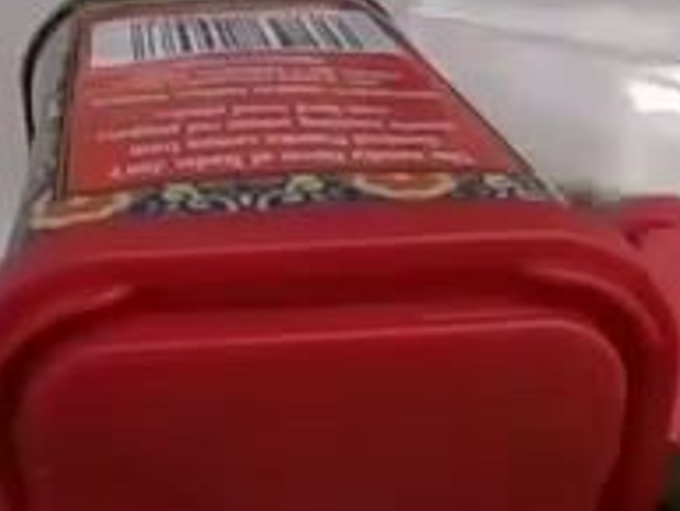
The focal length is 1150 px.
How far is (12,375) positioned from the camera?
0.225 feet

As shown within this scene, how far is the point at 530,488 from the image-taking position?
0.077 m

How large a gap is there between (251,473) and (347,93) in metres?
0.038

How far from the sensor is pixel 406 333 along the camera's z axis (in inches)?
2.77

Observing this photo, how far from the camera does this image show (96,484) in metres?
0.071

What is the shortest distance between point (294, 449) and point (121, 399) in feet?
0.038

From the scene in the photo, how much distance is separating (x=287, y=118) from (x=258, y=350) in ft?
0.094

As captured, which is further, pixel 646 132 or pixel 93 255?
pixel 646 132

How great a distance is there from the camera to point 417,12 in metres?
0.281

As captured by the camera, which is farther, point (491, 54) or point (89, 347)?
point (491, 54)

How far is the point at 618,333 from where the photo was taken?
0.075 metres

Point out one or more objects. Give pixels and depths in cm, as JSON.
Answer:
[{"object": "held red box", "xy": [315, 456], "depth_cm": 7.3}]

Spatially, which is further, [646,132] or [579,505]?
[646,132]

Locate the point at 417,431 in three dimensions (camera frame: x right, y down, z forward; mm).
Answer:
(5, 11, 73)

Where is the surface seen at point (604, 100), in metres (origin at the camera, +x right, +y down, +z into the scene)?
(0.063, -0.038, 0.291)

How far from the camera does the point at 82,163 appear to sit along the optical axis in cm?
8.5

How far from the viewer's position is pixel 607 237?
0.248 ft
